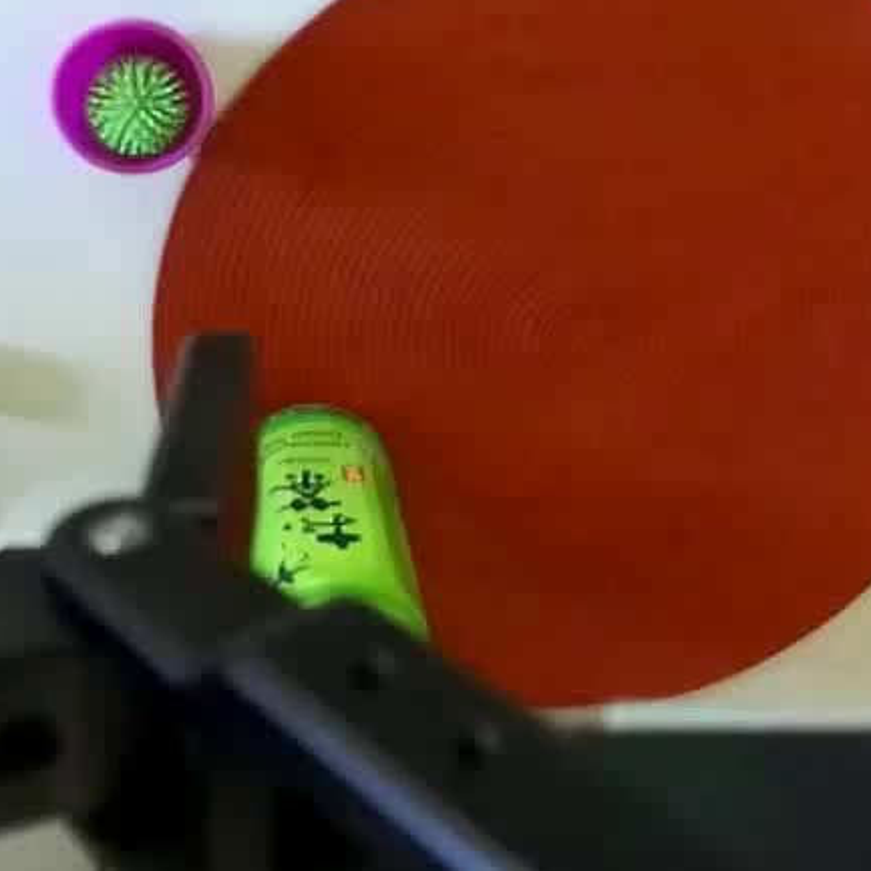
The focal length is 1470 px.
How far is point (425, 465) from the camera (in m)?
0.636
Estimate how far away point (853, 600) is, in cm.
68.8
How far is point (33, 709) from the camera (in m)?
0.113
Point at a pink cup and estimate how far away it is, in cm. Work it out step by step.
Pixel: (71, 105)
Edge pixels: (51, 97), (212, 97)
Span in pixels = 212 - 51 = 161 px
Real span ~ 6.0 cm
Distance = focal length * real span / span in pixels = 1470 * 6.0 / 161 = 54.8 cm
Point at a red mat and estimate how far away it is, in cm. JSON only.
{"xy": [580, 264], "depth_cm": 61.2}
